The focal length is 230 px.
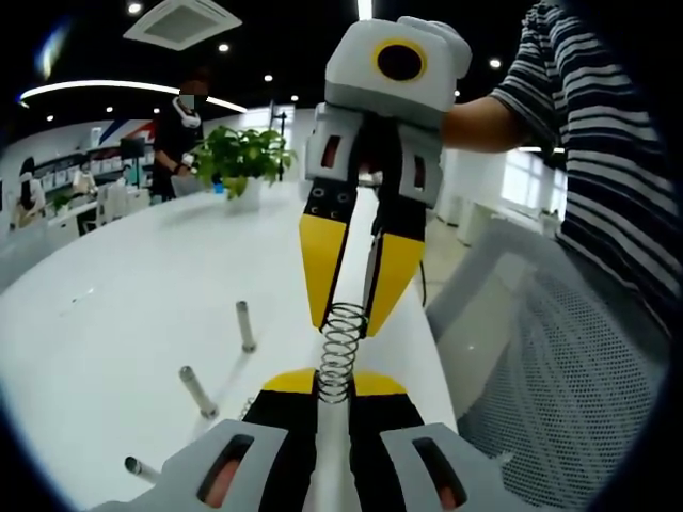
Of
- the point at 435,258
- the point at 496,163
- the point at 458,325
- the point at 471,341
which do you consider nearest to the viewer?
the point at 471,341

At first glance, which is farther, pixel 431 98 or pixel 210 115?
pixel 210 115

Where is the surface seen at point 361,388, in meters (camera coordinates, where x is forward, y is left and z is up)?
(0.081, -0.009, -0.051)

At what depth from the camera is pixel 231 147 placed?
64.1 centimetres

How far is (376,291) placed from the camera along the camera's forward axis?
0.095 meters

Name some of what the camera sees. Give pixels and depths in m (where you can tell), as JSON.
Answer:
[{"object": "square air vent", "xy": [180, 21]}, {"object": "leafy green plant", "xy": [240, 160], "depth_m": 0.667}]

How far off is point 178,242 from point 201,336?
363 millimetres

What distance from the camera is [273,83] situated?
3.313 m

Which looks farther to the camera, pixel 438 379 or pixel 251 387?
pixel 438 379

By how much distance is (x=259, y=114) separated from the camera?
3888 millimetres

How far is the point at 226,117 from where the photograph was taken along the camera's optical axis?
12.457 feet

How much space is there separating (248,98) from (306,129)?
155.9 cm

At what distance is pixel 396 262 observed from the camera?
0.318ft

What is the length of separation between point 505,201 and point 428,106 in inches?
172.75

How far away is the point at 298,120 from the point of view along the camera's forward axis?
3917mm

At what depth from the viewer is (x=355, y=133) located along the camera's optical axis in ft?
0.377

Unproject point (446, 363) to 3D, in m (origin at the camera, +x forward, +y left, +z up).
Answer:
(0.253, -0.142, -0.131)

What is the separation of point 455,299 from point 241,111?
538.9 centimetres
